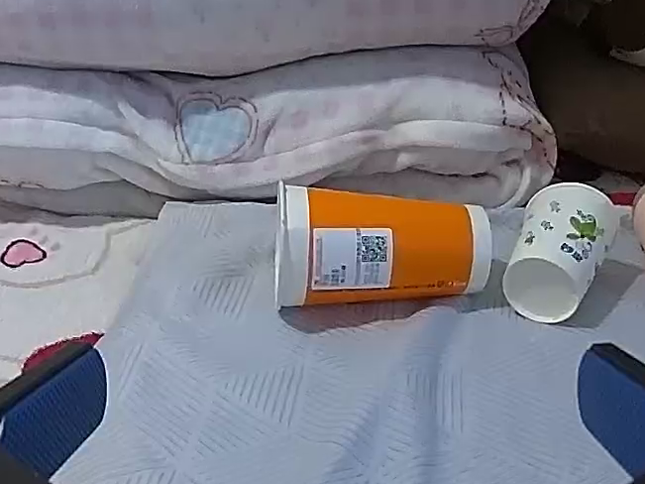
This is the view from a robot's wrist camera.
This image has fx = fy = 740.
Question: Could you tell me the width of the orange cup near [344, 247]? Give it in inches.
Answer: Around 2.6 inches

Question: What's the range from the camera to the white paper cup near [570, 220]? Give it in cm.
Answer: Around 47.0 centimetres

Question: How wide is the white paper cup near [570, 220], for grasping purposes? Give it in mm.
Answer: Around 56 millimetres

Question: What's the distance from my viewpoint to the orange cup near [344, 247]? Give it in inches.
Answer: Around 17.7 inches

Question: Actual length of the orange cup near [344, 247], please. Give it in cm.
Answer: Around 13.9 centimetres

